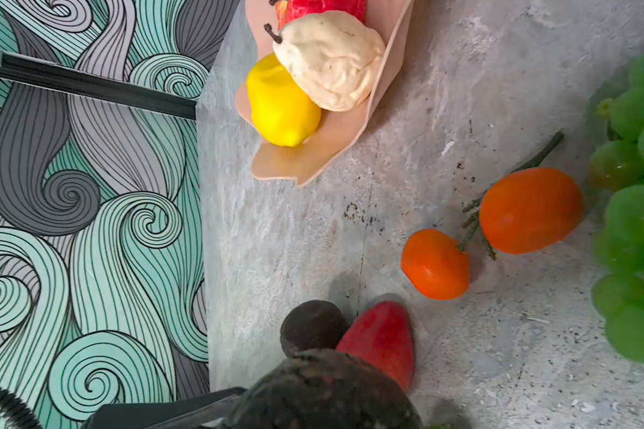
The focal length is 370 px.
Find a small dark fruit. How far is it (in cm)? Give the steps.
Location: (309, 323)
Edges: (279, 333), (346, 319)
Span in pixels = sqrt((346 - 279)**2 + (333 - 319)**2) = 68 px
Real span ~ 5.7 cm
Distance from the camera = focal length * real span / span in pixels = 370 * 5.7 / 68 = 31.0 cm
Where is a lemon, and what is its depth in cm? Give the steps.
Location: (279, 103)
Edges: (249, 74), (306, 139)
Span in pixels = sqrt((306 - 249)**2 + (139 - 74)**2) = 86 px
Real span ~ 7.3 cm
Distance from the camera = focal length * real span / span in pixels = 370 * 7.3 / 86 = 31.4 cm
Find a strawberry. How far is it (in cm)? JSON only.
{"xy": [383, 337], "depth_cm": 25.3}
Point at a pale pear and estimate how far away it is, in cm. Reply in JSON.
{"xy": [329, 60], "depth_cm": 25.3}
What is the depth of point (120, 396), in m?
0.654
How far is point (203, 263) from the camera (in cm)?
72.6
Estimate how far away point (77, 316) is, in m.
0.649
